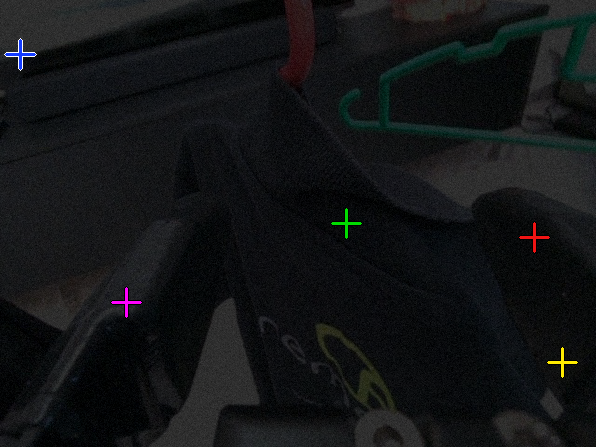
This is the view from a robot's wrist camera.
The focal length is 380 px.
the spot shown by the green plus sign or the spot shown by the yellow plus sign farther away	the spot shown by the green plus sign
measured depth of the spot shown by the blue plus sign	84.8 cm
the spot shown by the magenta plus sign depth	5.8 cm
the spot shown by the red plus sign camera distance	7.8 cm
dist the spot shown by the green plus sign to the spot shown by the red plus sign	5.6 cm
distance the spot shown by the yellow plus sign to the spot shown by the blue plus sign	110.8 cm
